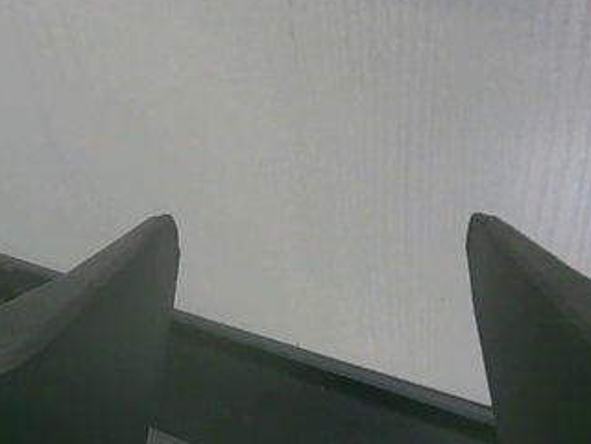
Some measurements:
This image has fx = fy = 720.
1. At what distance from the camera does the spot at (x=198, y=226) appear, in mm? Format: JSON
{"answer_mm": 373}
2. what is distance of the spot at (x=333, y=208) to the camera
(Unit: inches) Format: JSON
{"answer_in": 12.5}
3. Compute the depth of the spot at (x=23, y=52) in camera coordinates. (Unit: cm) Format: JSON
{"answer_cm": 34.2}
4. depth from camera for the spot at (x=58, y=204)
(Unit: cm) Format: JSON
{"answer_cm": 42.2}
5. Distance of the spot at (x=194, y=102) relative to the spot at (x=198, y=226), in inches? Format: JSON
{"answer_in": 3.2}
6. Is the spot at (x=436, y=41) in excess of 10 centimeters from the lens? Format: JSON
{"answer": true}
